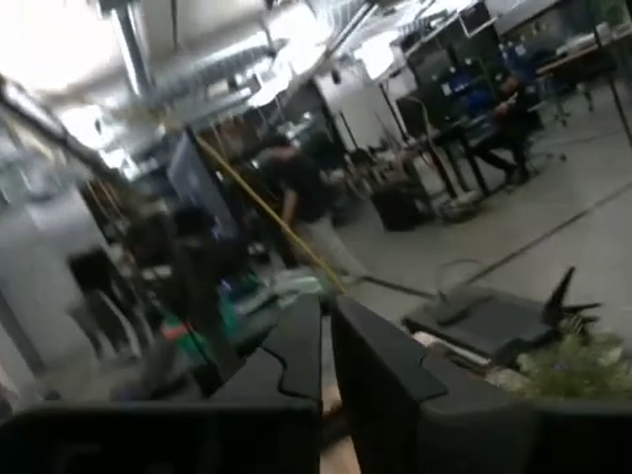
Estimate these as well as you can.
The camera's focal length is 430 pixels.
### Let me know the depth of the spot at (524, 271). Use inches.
I'd estimate 115.5 in.

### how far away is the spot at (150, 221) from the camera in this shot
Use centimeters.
Roughly 53.9 cm.

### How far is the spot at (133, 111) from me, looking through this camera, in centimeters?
Depth: 391.9 cm.

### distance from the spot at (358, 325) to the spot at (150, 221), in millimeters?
About 506 mm.

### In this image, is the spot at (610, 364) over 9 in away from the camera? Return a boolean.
true

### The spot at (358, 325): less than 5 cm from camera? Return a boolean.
false

